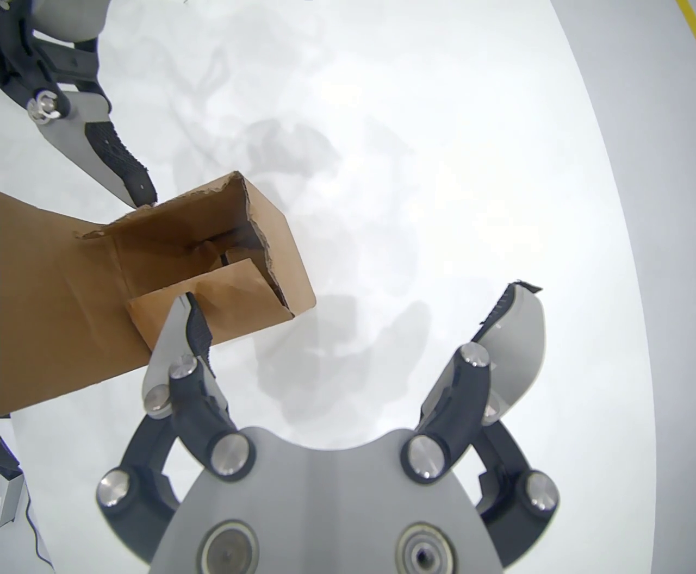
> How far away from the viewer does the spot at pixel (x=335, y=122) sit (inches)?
9 in.
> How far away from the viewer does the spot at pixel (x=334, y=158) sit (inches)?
9 in.
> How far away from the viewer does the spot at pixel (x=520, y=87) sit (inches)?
8 in.
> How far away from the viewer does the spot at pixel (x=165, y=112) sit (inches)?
9 in.
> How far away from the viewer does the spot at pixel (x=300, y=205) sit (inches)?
9 in.
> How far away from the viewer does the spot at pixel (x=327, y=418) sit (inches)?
8 in.
